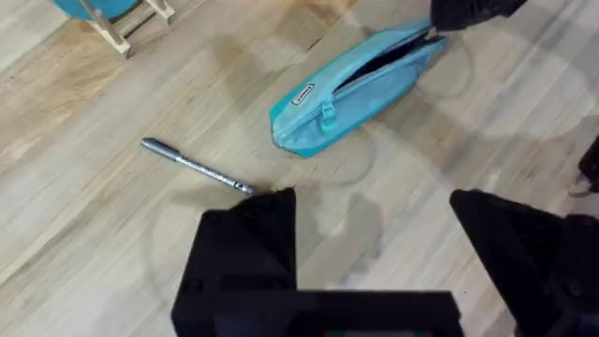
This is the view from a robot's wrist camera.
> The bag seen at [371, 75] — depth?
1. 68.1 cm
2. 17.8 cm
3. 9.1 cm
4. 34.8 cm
4
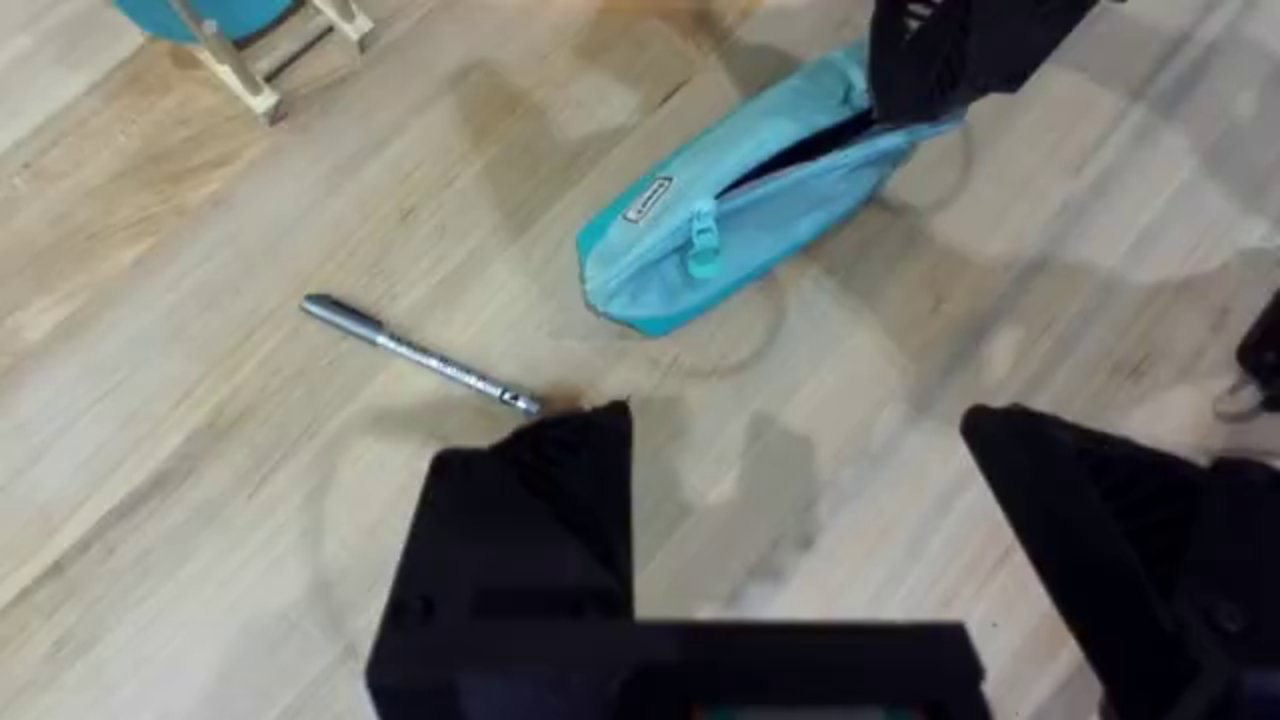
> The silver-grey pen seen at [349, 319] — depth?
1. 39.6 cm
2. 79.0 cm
1
